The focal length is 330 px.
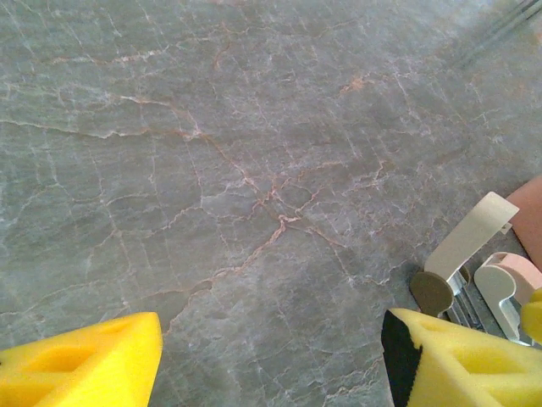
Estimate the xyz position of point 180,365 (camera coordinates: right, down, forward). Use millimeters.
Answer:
(-35, 65, 134)

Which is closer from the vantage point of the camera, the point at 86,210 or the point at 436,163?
the point at 86,210

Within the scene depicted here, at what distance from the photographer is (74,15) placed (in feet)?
0.558

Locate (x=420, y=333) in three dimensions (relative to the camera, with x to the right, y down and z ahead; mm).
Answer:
(34, 29, 74)

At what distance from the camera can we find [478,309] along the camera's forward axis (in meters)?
0.239

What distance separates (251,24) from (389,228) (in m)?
0.172

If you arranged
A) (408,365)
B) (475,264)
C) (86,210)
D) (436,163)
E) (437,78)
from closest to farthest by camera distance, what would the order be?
(408,365) → (86,210) → (475,264) → (436,163) → (437,78)

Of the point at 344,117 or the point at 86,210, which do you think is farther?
the point at 344,117

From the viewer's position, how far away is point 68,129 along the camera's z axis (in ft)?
0.483

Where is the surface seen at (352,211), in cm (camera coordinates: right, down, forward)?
(5.5, 0.5, 21.4)

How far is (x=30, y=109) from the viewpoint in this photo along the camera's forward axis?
0.143m

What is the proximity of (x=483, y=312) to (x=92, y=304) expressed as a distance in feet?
0.833

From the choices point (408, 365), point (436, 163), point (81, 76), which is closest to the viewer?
point (408, 365)

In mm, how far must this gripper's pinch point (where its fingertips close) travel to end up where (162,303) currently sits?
65

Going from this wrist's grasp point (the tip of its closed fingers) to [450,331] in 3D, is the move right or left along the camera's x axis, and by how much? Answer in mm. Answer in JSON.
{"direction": "right", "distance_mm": 41}

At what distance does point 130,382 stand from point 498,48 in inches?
24.44

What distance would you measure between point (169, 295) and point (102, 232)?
3.9 cm

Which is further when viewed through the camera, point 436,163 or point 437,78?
point 437,78

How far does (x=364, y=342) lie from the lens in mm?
181

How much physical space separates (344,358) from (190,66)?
18.3cm

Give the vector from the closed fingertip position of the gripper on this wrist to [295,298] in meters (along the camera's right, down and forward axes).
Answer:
(0.013, 0.013, 0.077)

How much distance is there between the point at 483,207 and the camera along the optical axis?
182 mm

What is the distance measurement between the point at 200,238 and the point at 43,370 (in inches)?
3.62

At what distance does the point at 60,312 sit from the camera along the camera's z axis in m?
0.121

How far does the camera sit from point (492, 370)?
69 millimetres

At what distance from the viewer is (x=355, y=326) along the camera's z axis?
7.15 inches

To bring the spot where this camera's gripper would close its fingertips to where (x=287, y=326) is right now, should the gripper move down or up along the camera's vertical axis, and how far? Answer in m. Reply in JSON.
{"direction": "down", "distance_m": 0.025}
